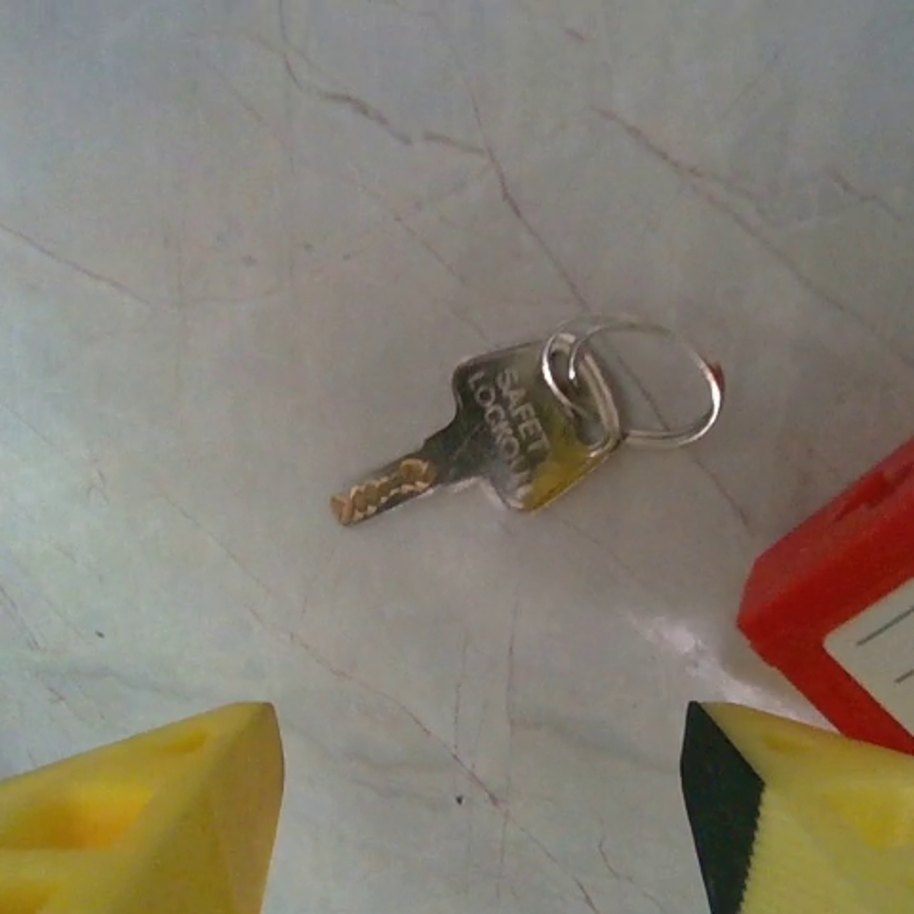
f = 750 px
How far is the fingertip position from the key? 4.1 centimeters.
